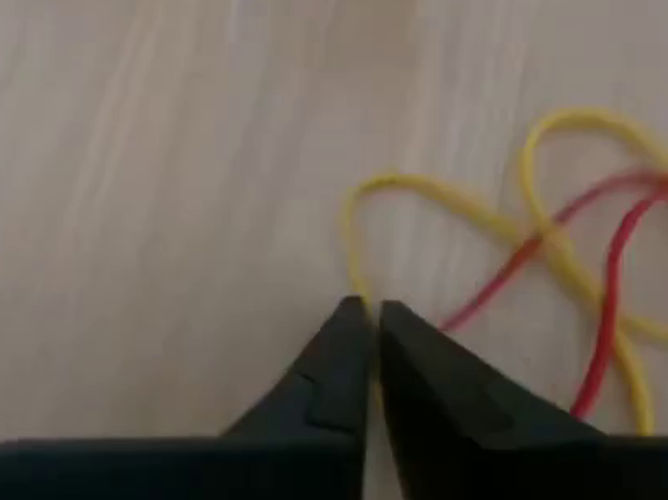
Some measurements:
1. How far does the camera sit from pixel column 228, row 254 (m)?
0.106
2. How far does pixel column 204, row 150 lie from the point of view of this shot (m)?
0.111
3. Okay, pixel column 599, row 272 versus pixel column 453, row 425: which one's closer to the camera?
pixel column 453, row 425
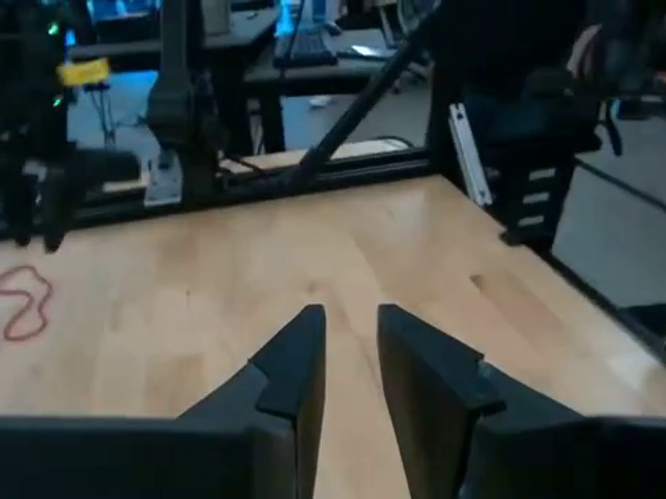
4. How far does the camera sit from pixel column 568, row 189 (m)?
0.766
5. How far does pixel column 371, row 65 lie from the point of view of this shot (m)?
1.049
6. Okay, pixel column 421, row 311 versus pixel column 286, row 412: which one's closer to the camera?
pixel column 286, row 412
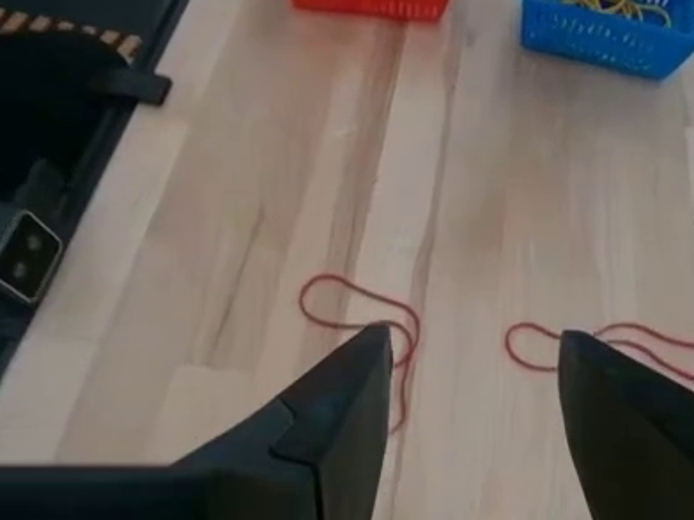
7. How far does the camera sit from pixel column 213, row 237 (m)?
0.394
8. How far does pixel column 36, row 84 lie from the point of view of this shot (m)?
0.458
9. Okay, pixel column 261, row 36 versus pixel column 647, row 260: which one's closer to the camera?
pixel column 647, row 260
